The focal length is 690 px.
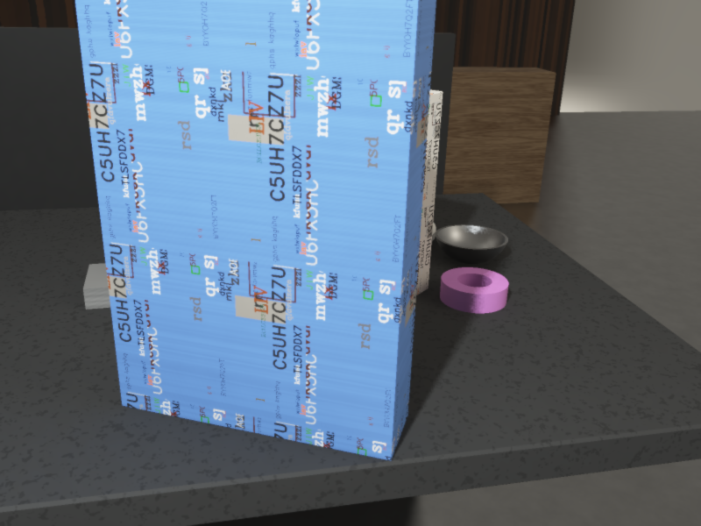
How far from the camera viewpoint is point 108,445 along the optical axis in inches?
16.97

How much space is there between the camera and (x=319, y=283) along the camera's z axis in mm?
393

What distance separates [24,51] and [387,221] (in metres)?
0.81

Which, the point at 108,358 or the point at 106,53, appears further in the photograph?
the point at 108,358

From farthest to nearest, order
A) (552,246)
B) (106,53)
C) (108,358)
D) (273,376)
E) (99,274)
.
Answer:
(552,246) → (99,274) → (108,358) → (273,376) → (106,53)

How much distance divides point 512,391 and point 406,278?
16.3 cm

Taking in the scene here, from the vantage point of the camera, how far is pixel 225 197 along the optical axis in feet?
1.28

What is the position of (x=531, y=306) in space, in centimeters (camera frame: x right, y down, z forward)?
(16.7, 4.0, 63.6)

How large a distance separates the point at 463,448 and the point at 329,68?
0.813ft

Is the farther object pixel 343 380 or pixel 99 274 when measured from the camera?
pixel 99 274

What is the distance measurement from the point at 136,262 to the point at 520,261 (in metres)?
0.44

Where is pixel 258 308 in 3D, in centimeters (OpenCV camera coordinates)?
(-5.5, 2.7, 41.1)

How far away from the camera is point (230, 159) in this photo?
0.38 m

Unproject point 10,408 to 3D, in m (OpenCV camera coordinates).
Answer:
(-0.230, 0.098, 0.465)

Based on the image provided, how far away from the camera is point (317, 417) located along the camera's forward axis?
16.83 inches

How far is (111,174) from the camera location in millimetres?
407

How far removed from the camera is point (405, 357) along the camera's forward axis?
1.394 feet

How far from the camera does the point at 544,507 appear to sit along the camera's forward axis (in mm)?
1310

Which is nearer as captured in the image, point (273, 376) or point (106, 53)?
point (106, 53)

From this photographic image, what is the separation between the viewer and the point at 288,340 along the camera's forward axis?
16.26 inches

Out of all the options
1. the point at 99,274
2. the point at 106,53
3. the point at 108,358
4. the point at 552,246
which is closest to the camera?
the point at 106,53

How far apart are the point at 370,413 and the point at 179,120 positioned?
20.3cm

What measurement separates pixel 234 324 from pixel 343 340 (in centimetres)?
6.9
